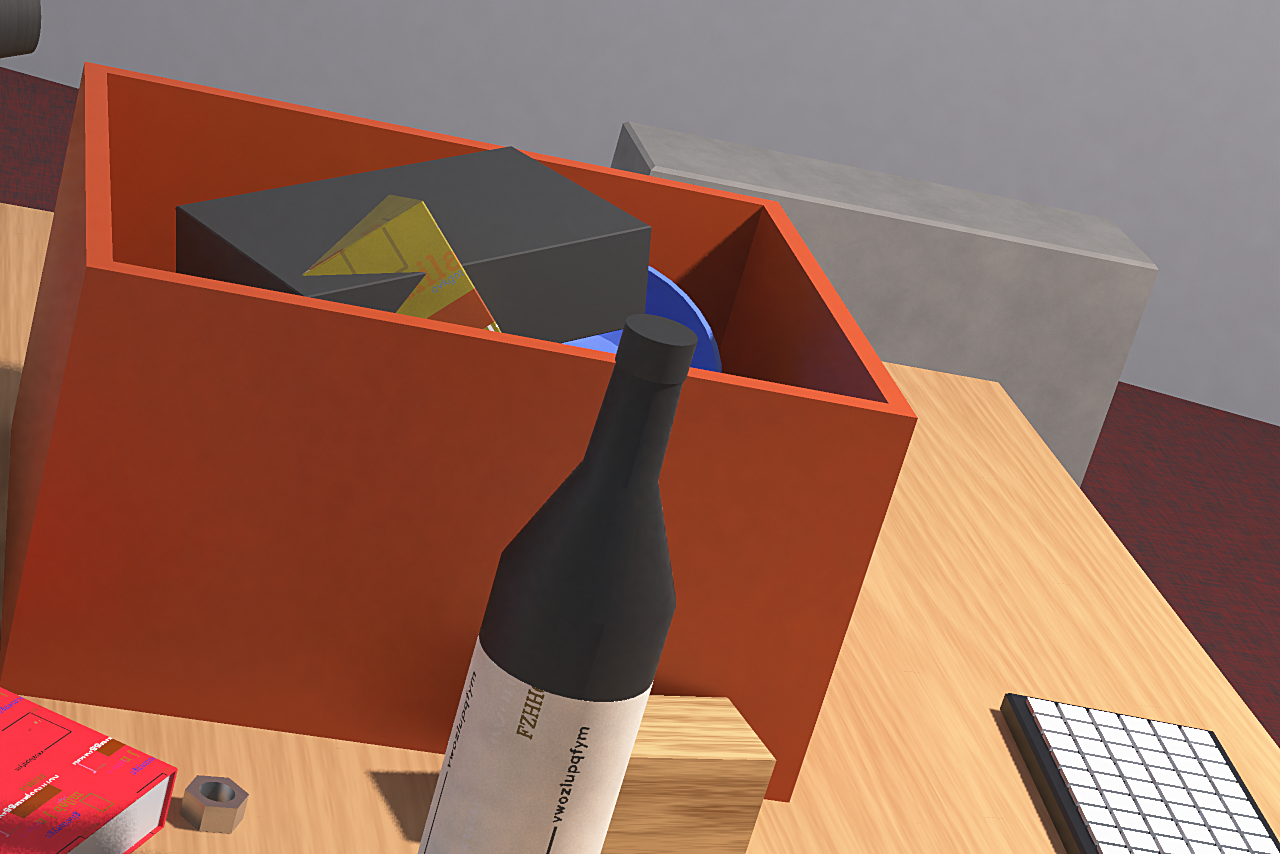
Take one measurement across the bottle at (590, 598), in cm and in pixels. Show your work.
True size ≈ 7.4 cm
Opposite edges: (496, 572), (670, 621)
Apparent size = √((670 - 496)² + (621 - 572)²) = 181 px
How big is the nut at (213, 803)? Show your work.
True size ≈ 2.8 cm
Opposite edges: (183, 796), (244, 812)
Apparent size = √((244 - 183)² + (812 - 796)²) = 63 px
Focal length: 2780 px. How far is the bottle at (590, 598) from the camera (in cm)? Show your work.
Distance from the camera = focal length × true size / apparent size = 2780 × 7.4 / 181 = 113.7 cm
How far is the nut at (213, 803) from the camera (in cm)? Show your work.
Distance from the camera = focal length × true size / apparent size = 2780 × 2.8 / 63 = 123.6 cm
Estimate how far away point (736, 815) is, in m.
1.346
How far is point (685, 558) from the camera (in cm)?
134.9
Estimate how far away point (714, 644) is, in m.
1.372
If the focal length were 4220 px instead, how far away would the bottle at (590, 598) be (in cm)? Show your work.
Distance from the camera = focal length × true size / apparent size = 4220 × 7.4 / 181 = 172.5 cm
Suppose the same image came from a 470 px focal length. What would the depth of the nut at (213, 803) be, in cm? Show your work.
Distance from the camera = focal length × true size / apparent size = 470 × 2.8 / 63 = 20.9 cm
